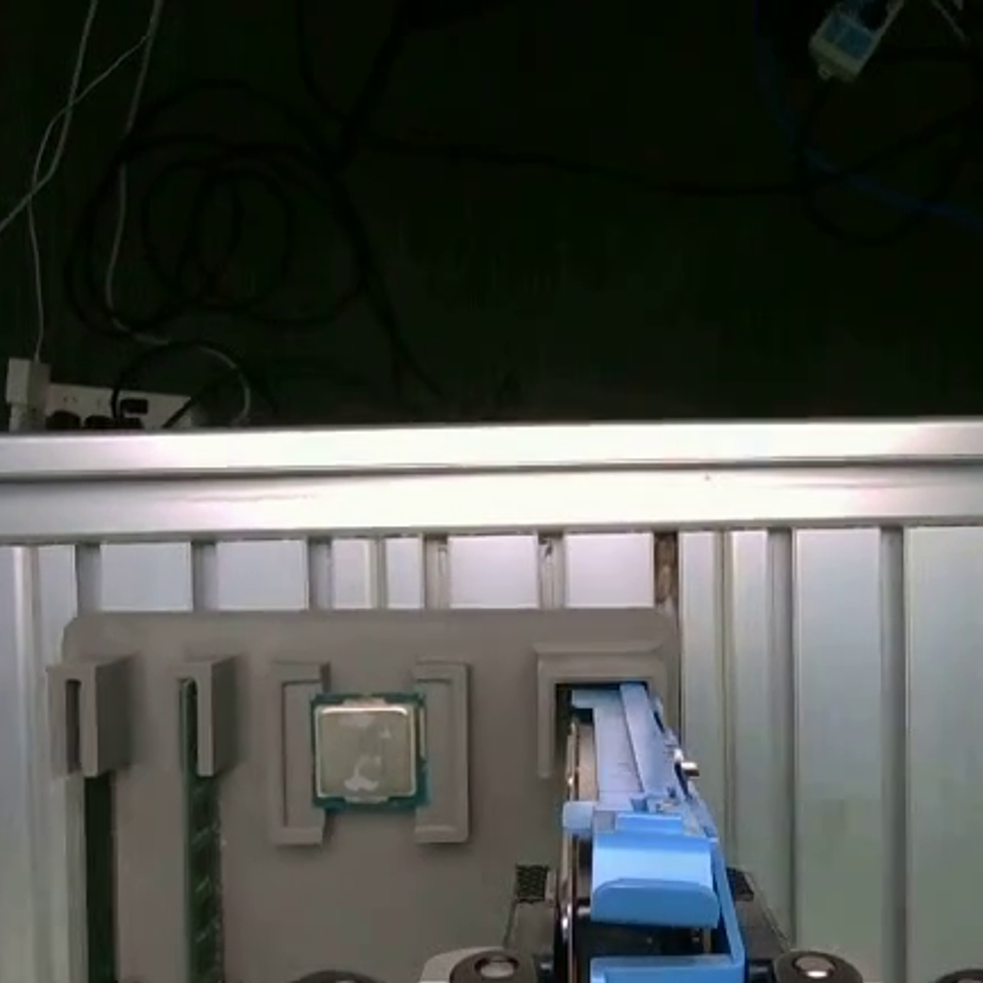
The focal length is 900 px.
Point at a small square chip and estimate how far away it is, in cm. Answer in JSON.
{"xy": [366, 736], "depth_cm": 29.0}
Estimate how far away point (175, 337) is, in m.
1.13
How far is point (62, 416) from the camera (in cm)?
110.3
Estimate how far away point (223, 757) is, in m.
0.29
